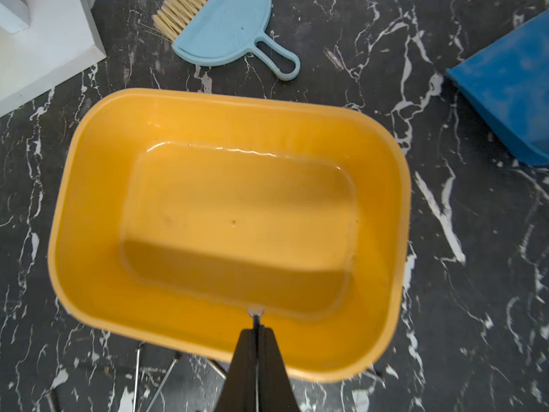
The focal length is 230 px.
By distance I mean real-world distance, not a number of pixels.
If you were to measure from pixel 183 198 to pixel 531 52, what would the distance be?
0.339 meters

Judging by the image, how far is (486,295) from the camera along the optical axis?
20.9 centimetres

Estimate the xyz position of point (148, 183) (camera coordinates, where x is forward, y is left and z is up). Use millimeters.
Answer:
(225, 128, 21)

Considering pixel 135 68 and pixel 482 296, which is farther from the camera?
pixel 135 68

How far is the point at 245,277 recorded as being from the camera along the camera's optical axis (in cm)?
21.2

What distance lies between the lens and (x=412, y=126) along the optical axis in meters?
0.227

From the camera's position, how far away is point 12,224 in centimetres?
23.1

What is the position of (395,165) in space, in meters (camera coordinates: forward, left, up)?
(0.157, -0.078, 0.025)

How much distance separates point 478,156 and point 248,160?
0.681ft

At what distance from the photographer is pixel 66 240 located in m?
0.166

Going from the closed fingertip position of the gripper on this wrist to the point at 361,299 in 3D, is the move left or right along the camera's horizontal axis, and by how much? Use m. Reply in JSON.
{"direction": "right", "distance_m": 0.073}

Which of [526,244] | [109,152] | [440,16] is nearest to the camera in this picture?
[109,152]

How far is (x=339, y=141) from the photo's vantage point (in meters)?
0.187

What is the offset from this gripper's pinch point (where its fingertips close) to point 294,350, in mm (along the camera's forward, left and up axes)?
(70, -20, -43)

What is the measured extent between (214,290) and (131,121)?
15.8cm

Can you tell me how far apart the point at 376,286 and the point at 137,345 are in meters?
0.222

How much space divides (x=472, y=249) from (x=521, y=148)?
8.5 centimetres

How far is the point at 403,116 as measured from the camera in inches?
8.98

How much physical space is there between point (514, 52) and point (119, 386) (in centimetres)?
46.6

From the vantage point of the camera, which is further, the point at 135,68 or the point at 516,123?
the point at 135,68

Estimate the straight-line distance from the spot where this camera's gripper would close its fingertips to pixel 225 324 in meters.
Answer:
0.094

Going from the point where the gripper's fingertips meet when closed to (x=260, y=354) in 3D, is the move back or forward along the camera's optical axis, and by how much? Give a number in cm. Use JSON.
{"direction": "back", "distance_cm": 1.9}

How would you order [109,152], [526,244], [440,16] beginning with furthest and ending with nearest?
[440,16]
[526,244]
[109,152]

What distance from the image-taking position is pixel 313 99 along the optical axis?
233 millimetres

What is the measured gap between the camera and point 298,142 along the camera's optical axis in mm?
201

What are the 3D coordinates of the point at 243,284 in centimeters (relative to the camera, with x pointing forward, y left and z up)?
(21.1, 3.0, -6.7)

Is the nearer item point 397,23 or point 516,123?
point 516,123
